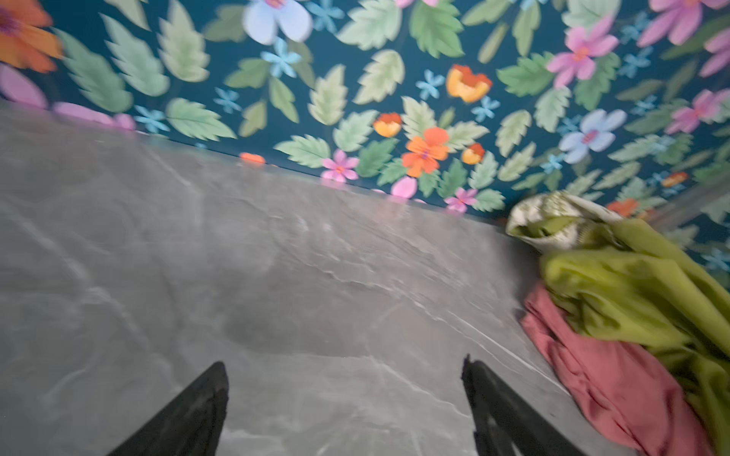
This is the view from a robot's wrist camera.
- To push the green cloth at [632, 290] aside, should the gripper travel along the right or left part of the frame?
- Right.
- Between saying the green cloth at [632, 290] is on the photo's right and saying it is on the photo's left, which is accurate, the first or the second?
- The first.
